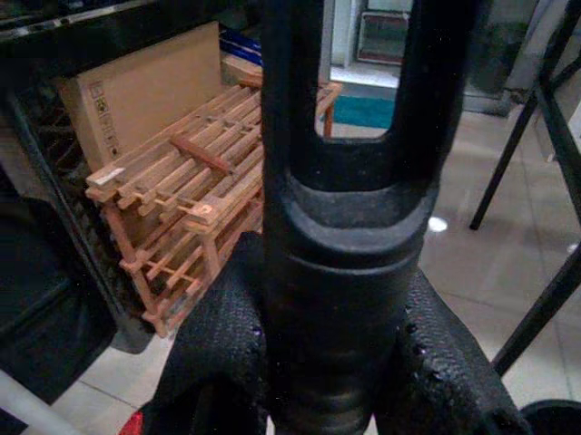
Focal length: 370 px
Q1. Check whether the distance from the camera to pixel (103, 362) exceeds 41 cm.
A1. yes

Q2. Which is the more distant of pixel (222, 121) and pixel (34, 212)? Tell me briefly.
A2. Of the pair pixel (222, 121) and pixel (34, 212), the one farther out is pixel (222, 121).

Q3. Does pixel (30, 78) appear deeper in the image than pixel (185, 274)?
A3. no

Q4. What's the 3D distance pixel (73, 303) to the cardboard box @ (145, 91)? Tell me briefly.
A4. The segment joining pixel (73, 303) and the cardboard box @ (145, 91) has a length of 47.5 cm.

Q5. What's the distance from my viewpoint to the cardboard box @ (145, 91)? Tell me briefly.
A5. From the viewpoint of this photo, the cardboard box @ (145, 91) is 74.6 cm away.

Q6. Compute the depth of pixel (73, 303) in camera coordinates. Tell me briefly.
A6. Pixel (73, 303) is at a depth of 77.5 cm.

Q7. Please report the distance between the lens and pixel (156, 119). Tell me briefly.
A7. The distance from the camera to pixel (156, 119) is 80.0 cm.

